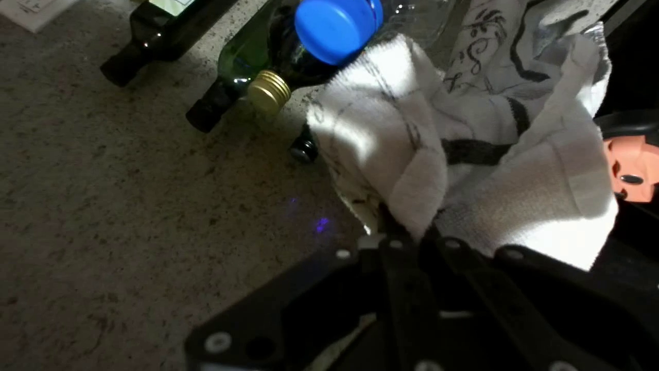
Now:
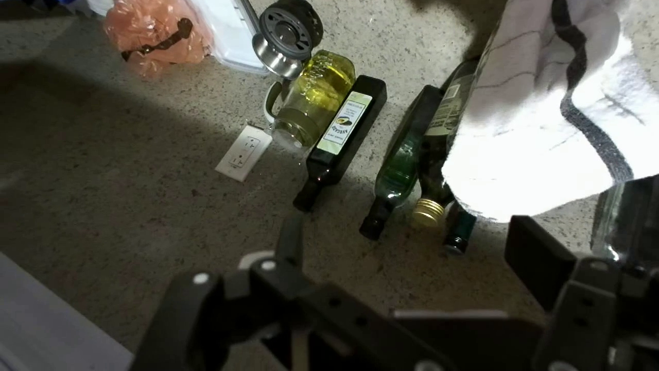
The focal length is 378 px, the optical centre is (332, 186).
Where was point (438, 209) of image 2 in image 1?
[283, 88]
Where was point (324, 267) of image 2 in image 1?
[134, 160]
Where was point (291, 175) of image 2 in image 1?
[111, 39]
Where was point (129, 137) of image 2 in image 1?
out of view
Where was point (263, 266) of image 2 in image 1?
on the gripper
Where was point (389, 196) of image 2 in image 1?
[235, 80]
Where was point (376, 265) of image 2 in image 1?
[205, 166]
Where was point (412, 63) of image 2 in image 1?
out of view
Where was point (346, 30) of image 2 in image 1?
out of view
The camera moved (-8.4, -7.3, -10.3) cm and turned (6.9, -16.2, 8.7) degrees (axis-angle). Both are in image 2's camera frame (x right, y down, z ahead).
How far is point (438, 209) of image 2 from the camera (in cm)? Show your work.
Same point in image 1: (283, 88)
Lens distortion: small
With the camera's turn undone = (283, 88) rotated by (-6.9, 16.2, -8.7) degrees = (380, 136)
Parallax in y = 136 - 209 = -73 px
Pixels from centre = 136 - 186 = -50 px
Depth = (focal length × move down - pixels from centre × move ahead) / parallax = (378 × (-7.3) - (-50) × (-10.3)) / (-73) = (-2759.4 - 515) / (-73) = -3274.4 / (-73) = 44.9 cm
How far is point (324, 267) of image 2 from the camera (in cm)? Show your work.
Same point in image 1: (134, 160)
Lens distortion: small
With the camera's turn undone = (134, 160) rotated by (-6.9, 16.2, -8.7) degrees = (257, 226)
Parallax in x = 257 - 324 = -67 px
Pixels from centre = 257 - 332 = -75 px
Depth = (focal length × move right - pixels from centre × move ahead) / parallax = (378 × (-8.4) - (-75) × (-10.3)) / (-67) = (-3175.2 - 772.5) / (-67) = -3947.7 / (-67) = 58.9 cm
